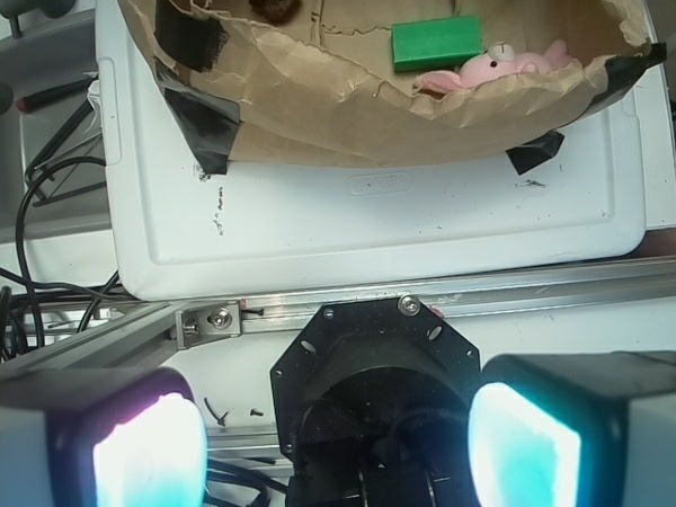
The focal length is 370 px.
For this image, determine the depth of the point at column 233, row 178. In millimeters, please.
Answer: Roughly 277 mm.
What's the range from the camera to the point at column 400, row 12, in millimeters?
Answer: Roughly 276 mm.
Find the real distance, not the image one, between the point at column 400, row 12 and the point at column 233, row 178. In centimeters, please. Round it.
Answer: Roughly 18 cm.
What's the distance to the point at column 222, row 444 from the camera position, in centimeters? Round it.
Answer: Roughly 27 cm.
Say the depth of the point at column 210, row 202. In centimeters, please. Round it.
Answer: Roughly 28 cm.
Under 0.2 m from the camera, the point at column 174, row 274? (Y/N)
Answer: N.
